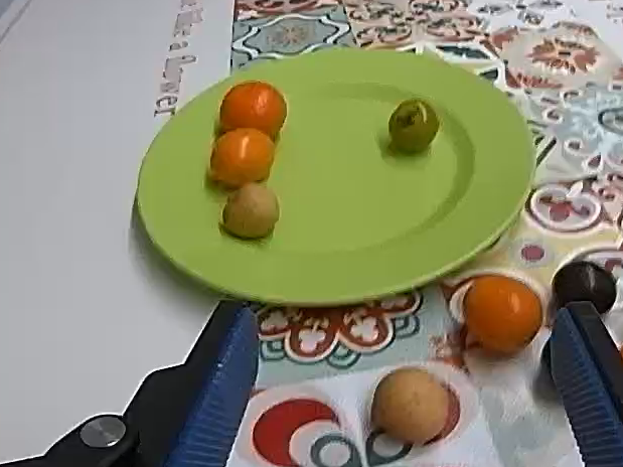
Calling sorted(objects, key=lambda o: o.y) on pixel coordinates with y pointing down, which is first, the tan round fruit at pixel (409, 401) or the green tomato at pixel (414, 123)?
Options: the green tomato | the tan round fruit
the green tomato
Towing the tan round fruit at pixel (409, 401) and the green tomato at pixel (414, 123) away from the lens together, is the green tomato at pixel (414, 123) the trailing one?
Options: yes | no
no
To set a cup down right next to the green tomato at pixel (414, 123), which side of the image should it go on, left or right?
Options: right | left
right
